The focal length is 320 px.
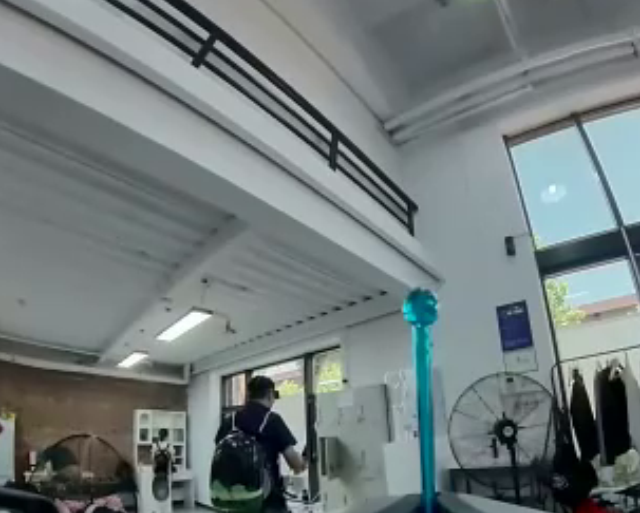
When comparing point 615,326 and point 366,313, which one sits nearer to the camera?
point 615,326

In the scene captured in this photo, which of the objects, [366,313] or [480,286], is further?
[366,313]

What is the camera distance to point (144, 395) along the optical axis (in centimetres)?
516.2

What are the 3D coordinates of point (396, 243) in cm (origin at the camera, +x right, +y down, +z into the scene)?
(62.3, -11.9, 267.0)

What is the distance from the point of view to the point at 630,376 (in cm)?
143.1

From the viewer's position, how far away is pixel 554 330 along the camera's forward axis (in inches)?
90.93

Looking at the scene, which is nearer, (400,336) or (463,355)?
(463,355)

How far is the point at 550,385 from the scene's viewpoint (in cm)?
199.0

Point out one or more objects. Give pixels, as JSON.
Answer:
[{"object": "stick", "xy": [423, 482]}]

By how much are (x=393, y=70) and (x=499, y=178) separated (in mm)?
2322

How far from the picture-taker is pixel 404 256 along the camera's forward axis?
9.281ft

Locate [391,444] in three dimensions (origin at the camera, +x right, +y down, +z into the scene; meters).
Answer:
(0.533, 1.595, 2.361)

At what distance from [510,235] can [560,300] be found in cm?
85.0

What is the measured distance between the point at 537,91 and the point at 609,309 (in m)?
2.807

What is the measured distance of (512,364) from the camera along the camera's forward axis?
7.552 feet

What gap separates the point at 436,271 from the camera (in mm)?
3066

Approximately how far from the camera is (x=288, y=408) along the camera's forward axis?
14.761 ft

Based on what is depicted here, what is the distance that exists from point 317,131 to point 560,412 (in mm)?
3131
